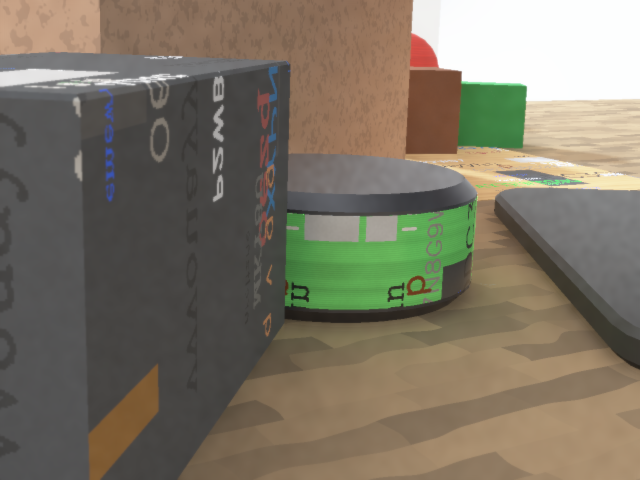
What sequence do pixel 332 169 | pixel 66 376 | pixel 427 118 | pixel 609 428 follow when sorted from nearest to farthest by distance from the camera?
pixel 66 376 → pixel 609 428 → pixel 332 169 → pixel 427 118

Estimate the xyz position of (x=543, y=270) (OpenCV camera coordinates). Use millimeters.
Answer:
(73, 10, 305)

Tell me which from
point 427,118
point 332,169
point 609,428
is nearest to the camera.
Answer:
point 609,428

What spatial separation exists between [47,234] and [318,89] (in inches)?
12.06

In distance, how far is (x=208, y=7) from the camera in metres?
0.32

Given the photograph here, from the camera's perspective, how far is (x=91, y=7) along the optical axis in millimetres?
260

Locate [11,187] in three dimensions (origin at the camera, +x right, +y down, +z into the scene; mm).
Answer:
(-38, -6, 116)

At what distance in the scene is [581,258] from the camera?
0.29m

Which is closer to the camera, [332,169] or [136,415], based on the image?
[136,415]

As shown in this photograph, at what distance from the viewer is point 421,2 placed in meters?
5.44

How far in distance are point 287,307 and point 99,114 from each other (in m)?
0.14

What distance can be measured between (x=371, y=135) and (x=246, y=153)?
0.979 ft

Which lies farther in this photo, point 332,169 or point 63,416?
point 332,169

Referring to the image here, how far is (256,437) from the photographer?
18.1 centimetres

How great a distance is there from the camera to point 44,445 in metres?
0.12

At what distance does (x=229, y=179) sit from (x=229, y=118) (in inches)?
0.47

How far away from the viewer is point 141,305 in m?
0.14

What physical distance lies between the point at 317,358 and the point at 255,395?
0.090 ft

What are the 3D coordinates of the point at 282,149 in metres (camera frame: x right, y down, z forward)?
(-0.009, -0.022, 0.230)

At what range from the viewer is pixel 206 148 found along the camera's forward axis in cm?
16.5

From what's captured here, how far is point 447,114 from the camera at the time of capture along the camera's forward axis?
58.8 cm

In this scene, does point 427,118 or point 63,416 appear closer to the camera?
point 63,416
